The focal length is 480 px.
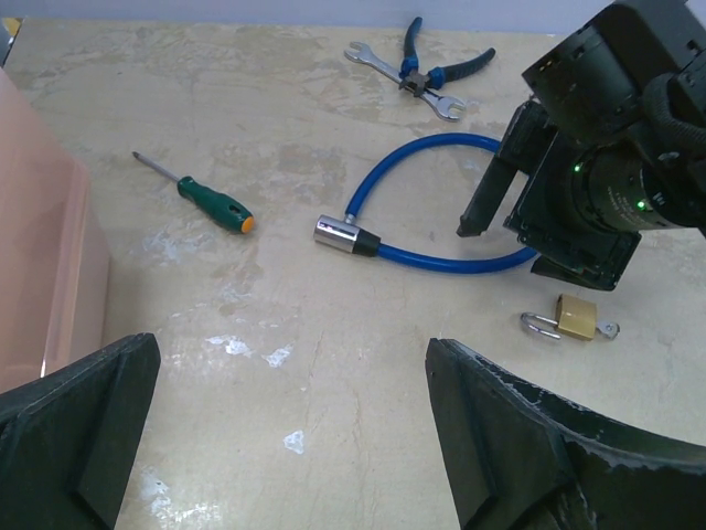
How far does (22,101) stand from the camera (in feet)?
0.857

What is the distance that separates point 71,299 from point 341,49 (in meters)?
0.466

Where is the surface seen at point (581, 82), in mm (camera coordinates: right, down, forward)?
(114, -91, 246)

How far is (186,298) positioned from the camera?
40.9cm

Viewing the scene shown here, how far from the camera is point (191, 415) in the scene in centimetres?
36.1

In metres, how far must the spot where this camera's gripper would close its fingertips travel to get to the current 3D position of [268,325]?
0.267

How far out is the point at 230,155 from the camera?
19.51 inches

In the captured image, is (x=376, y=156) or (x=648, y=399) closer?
(x=648, y=399)

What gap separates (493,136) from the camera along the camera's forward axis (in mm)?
556

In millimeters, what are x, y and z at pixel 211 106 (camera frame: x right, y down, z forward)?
(-162, -180, 529)

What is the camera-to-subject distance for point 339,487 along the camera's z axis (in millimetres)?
351

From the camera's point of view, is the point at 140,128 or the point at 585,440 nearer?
the point at 585,440

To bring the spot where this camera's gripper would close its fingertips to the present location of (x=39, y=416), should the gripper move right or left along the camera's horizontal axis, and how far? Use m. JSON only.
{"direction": "left", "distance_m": 0.036}

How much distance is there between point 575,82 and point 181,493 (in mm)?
361

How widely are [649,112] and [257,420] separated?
1.046ft

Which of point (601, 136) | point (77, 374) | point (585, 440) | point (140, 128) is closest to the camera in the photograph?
point (585, 440)

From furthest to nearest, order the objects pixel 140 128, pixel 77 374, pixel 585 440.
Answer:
pixel 140 128
pixel 77 374
pixel 585 440

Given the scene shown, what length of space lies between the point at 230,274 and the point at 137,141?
19.5 cm

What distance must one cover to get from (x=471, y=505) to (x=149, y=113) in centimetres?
52.7

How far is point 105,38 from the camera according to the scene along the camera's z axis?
1.857 ft

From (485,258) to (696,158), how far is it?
0.769 ft

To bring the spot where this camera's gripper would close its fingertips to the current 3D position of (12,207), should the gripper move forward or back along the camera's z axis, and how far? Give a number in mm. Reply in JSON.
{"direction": "forward", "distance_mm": 96}

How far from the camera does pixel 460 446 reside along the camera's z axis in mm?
117

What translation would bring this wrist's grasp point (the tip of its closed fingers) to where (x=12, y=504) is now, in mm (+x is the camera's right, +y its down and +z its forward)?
(-36, 13, -75)

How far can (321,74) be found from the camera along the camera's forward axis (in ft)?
1.887

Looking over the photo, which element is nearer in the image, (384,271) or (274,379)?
(274,379)

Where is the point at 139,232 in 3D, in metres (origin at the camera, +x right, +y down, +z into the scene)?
(-0.203, -0.031, 0.436)
